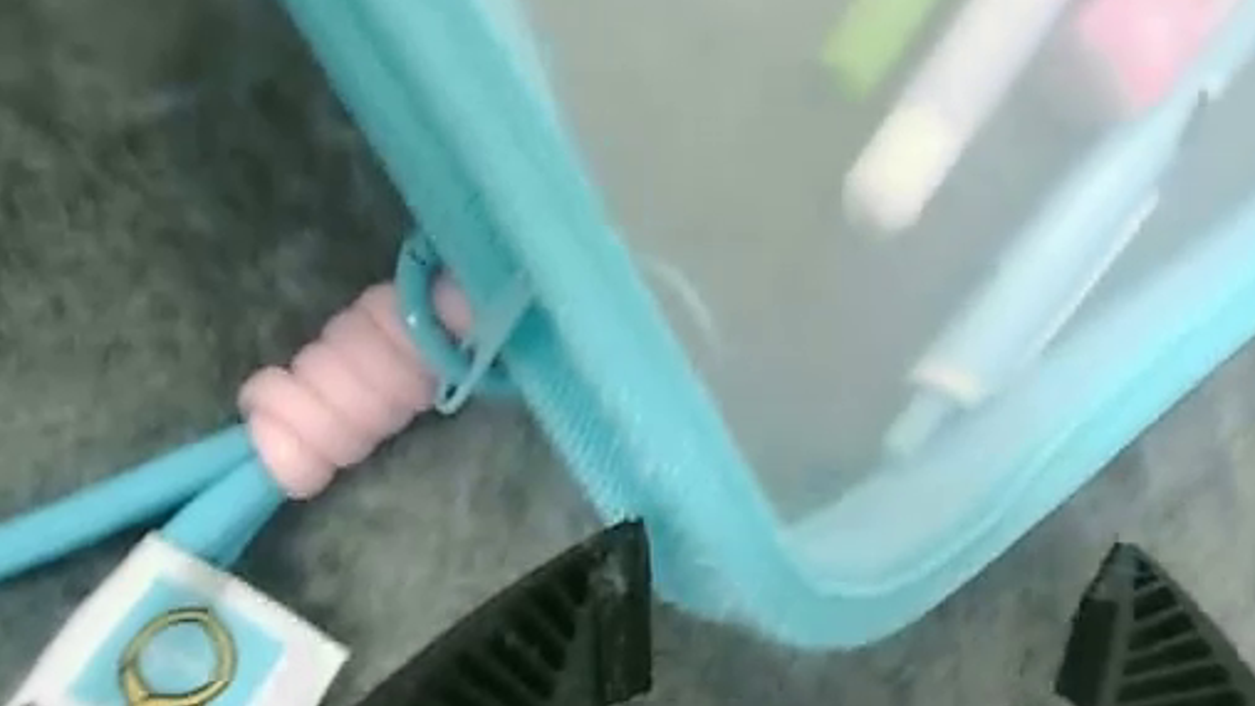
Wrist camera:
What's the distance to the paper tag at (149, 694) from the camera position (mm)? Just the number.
132
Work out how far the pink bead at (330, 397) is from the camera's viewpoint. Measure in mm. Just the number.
138
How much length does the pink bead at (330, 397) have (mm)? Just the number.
23
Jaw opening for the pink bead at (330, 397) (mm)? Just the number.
15
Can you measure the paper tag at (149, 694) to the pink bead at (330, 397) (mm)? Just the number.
40
